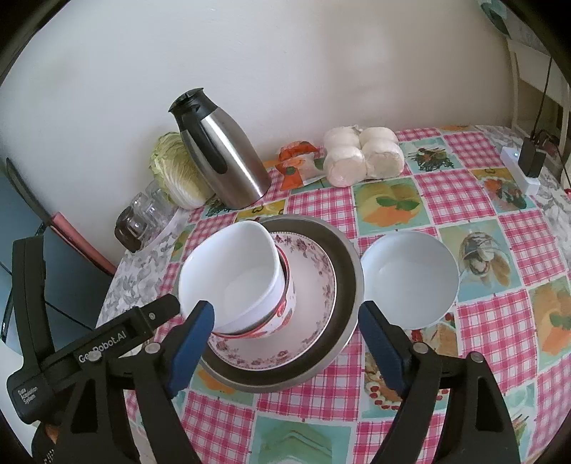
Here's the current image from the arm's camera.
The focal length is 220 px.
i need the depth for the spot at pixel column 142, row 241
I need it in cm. It's 58.5 cm away.
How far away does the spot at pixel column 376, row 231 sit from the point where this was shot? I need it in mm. It's roughly 303 mm from the lens.
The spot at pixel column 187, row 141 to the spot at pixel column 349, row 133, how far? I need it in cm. 31.6 cm or so.
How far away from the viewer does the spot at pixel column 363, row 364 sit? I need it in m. Close to 0.209 m.
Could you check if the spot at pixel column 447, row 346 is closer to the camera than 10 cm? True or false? False
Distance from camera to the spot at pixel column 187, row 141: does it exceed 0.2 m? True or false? True
